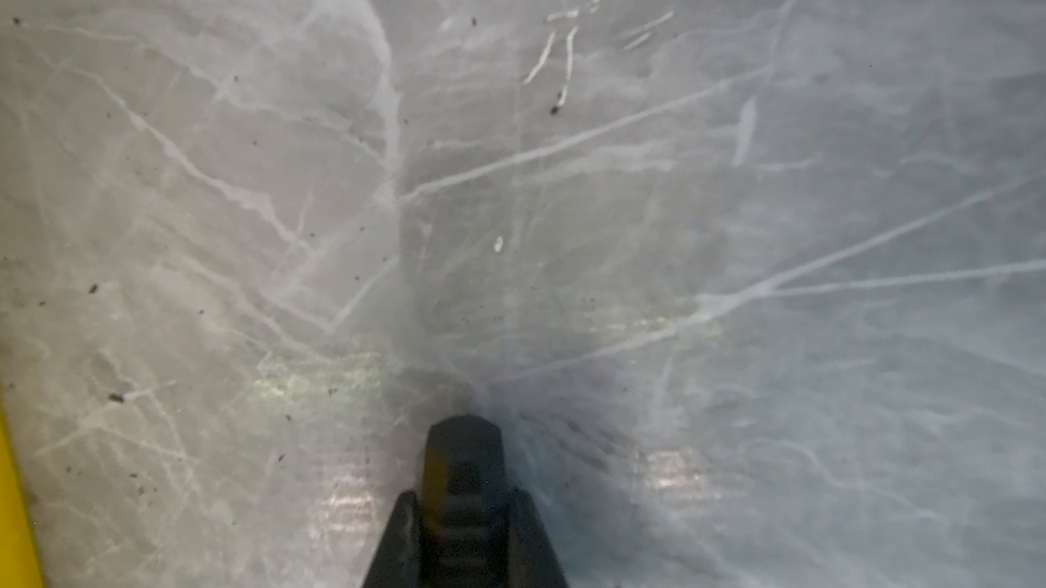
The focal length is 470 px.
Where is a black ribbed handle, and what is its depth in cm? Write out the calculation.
Location: (464, 484)
Edge pixels: (423, 547), (506, 547)
Apparent size = 506 - 423 = 83 px
Real size: about 1.4 cm
Distance from the camera = focal length * real size / apparent size = 470 * 1.4 / 83 = 7.9 cm
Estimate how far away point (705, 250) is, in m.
0.090
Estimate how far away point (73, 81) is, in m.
0.095
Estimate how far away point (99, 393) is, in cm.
10.2
